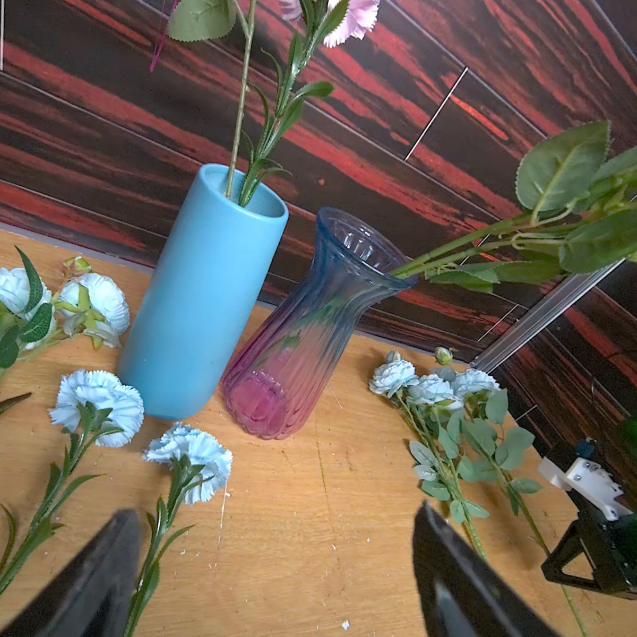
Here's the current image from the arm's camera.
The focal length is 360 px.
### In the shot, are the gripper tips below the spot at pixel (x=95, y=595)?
No.

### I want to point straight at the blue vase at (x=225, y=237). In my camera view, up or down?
Up.

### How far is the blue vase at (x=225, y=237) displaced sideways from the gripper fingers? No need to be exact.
Left by 3 cm.

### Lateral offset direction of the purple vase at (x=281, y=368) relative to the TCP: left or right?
Right.

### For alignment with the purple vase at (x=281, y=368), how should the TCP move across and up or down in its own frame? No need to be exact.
Right by 1 cm / down by 10 cm.

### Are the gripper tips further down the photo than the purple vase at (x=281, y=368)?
Yes.

